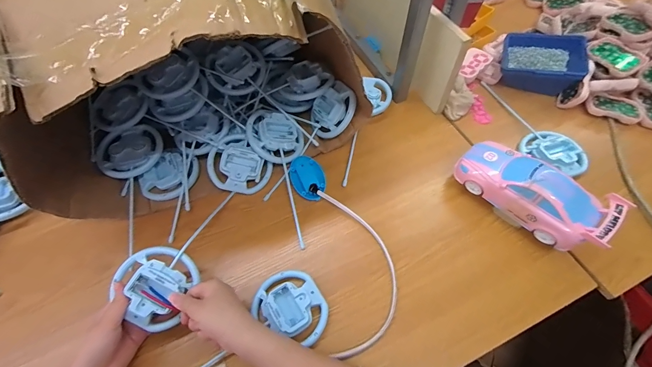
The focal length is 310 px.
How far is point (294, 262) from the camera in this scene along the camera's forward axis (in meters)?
0.463

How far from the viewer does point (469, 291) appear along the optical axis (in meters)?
0.440

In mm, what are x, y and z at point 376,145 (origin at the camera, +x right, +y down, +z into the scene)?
(93, -69, 572)

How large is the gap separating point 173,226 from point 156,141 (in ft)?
0.482

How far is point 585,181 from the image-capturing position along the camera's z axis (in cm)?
53.2

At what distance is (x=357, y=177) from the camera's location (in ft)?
1.742

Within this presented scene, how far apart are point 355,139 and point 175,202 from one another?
32.4 centimetres

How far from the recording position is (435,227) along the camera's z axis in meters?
0.491

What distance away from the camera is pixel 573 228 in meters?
0.406

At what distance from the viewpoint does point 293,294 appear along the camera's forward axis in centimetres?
41.4

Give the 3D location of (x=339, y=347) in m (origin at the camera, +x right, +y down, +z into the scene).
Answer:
(0.018, 0.215, 0.409)

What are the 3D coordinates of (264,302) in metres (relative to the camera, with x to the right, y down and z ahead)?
(-0.081, 0.158, 0.415)

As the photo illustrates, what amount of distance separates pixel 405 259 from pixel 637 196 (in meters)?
0.387

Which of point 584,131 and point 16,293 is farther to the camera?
point 584,131

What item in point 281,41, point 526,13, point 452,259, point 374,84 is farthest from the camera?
point 526,13

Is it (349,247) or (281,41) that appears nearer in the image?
(349,247)

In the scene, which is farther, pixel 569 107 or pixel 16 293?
pixel 569 107

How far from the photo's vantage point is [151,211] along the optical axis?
1.663ft

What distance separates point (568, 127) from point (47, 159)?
859mm

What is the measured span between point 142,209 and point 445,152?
0.527m

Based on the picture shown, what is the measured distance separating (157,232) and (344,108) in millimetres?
360

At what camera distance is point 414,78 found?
1.958 feet

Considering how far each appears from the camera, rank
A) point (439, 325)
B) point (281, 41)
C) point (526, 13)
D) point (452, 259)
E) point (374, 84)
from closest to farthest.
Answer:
1. point (439, 325)
2. point (452, 259)
3. point (281, 41)
4. point (374, 84)
5. point (526, 13)
